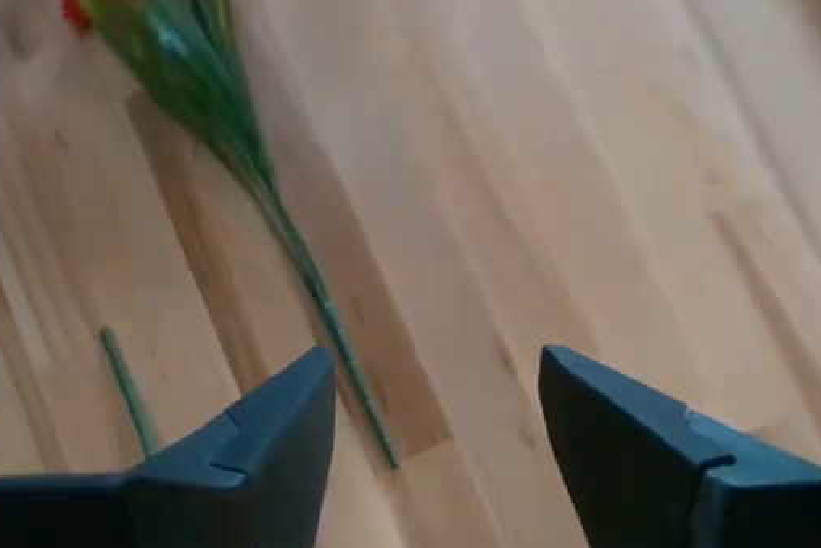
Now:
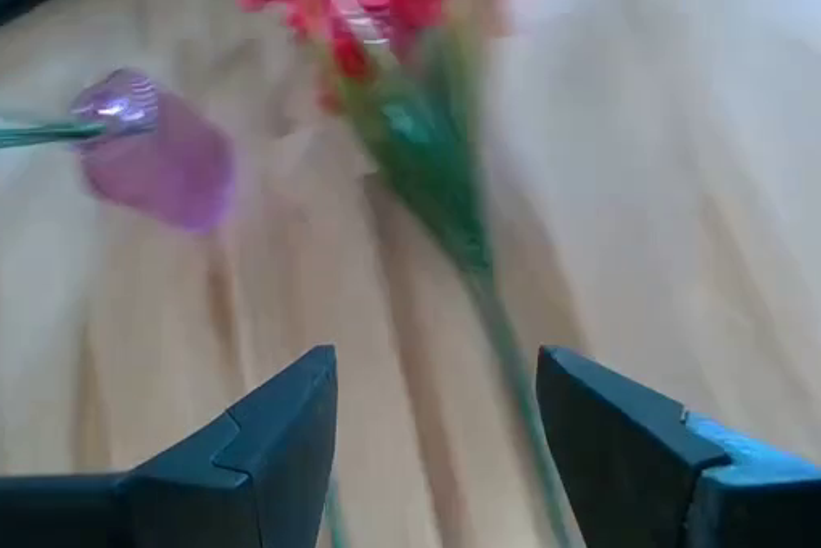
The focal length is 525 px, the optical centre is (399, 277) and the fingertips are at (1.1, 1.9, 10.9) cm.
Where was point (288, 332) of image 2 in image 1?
[66, 265]
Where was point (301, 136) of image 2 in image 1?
[49, 55]
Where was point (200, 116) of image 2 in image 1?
out of view
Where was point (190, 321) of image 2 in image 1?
out of view
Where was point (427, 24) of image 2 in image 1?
out of view
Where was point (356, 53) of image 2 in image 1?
out of view
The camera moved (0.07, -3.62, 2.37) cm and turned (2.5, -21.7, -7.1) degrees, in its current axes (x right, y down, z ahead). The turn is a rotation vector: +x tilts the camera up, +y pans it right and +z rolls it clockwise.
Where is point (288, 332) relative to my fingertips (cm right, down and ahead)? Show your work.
Same point in image 1: (66, 265)
Lens distortion: small
Without the rotation = (66, 265) rotated by (-2.5, 21.7, 7.1) degrees = (302, 264)
Shift in y = 264 - 332 = -68 px
Pixels from centre = 264 - 277 = -13 px
Depth = (focal length * move down - pixels from centre * move ahead) / shift = (525 * (-3.62) - (-13) * 2.37) / (-68) = (-1900.5 - (-30.81)) / (-68) = -1869.69 / (-68) = 27.5 cm
Right of the camera = (x - centre x) * depth / focal length = (288 - 399) * 27.5 / 525 = -5.8 cm
Down from the camera = (y - centre y) * depth / focal length = (332 - 277) * 27.5 / 525 = 2.9 cm
From the fingertips = (right, down, depth) - fingertips = (-5.8, 2.9, 27.5) - (1.1, 1.9, 10.9) = (-6.9, 1.0, 16.6) cm
Is that point where the fingertips would close? no
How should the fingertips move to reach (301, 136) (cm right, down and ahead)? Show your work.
Same point in image 1: (49, 55)
Lens distortion: small
Without the rotation = (49, 55) rotated by (-2.5, 21.7, 7.1) degrees = (313, 87)
Shift in y = 87 - 136 = -49 px
Pixels from centre = 87 - 277 = -190 px
Depth = (focal length * move down - pixels from centre * move ahead) / shift = (525 * (-3.62) - (-190) * 2.37) / (-49) = (-1900.5 - (-450.3)) / (-49) = -1450.2 / (-49) = 29.6 cm
Right of the camera = (x - centre x) * depth / focal length = (301 - 399) * 29.6 / 525 = -5.5 cm
Down from the camera = (y - centre y) * depth / focal length = (136 - 277) * 29.6 / 525 = -7.9 cm
From the fingertips = (right, down, depth) - fingertips = (-5.5, -7.9, 29.6) - (1.1, 1.9, 10.9) = (-6.6, -9.8, 18.7) cm
Is that point where the fingertips would close? no
